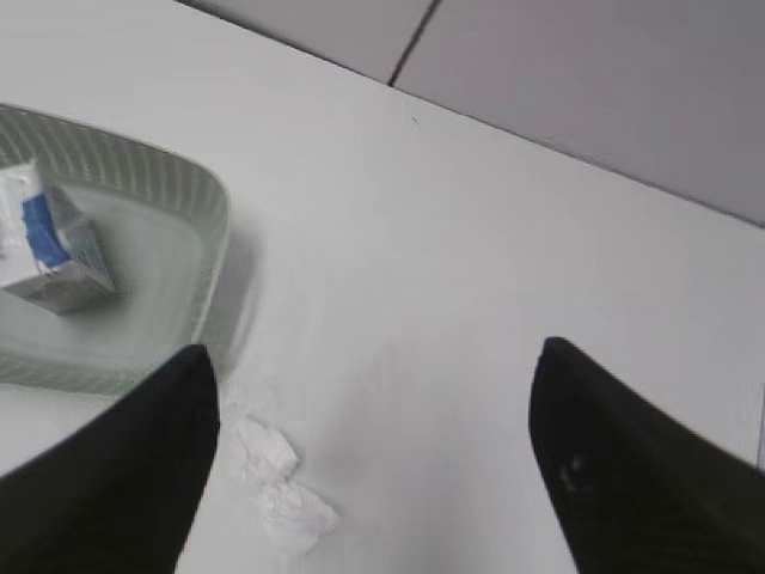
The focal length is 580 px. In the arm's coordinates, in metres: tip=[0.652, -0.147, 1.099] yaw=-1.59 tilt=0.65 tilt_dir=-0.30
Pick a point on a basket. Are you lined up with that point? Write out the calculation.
Basket: pixel (204, 209)
Where the gripper would land if lowered vertically: (281, 383)
Error right in the picture ~ -0.057 m
Error up in the picture ~ 0.116 m
Picture right, in the arm's axes = (cos(yaw), sin(yaw)) = (cos(-1.59), sin(-1.59)) = (-0.019, -1.000)
Picture up, in the arm's axes = (-sin(yaw), cos(yaw)) = (1.000, -0.019)
Move = error right * picture right + error up * picture up = -0.057 * (-0.019, -1.000) + 0.116 * (1.000, -0.019) = (0.117, 0.055) m
Target = tip + move = (0.652, -0.147) + (0.117, 0.055) = (0.769, -0.092) m
Distance to move = sqrt(0.117**2 + 0.055**2) = 0.129 m
Lined up (within 0.02 m)? 0.129 >= 0.02, so no
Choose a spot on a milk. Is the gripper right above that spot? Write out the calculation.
Milk: pixel (48, 245)
Where the gripper would land if lowered vertically: (281, 383)
Error right in the picture ~ -0.130 m
Error up in the picture ~ 0.074 m
Picture right, in the arm's axes = (cos(yaw), sin(yaw)) = (cos(-1.59), sin(-1.59)) = (-0.019, -1.000)
Picture up, in the arm's axes = (-sin(yaw), cos(yaw)) = (1.000, -0.019)
Move = error right * picture right + error up * picture up = -0.130 * (-0.019, -1.000) + 0.074 * (1.000, -0.019) = (0.076, 0.129) m
Target = tip + move = (0.652, -0.147) + (0.076, 0.129) = (0.728, -0.018) m
Distance to move = sqrt(0.076**2 + 0.129**2) = 0.150 m
Lined up (within 0.02 m)? 0.150 >= 0.02, so no
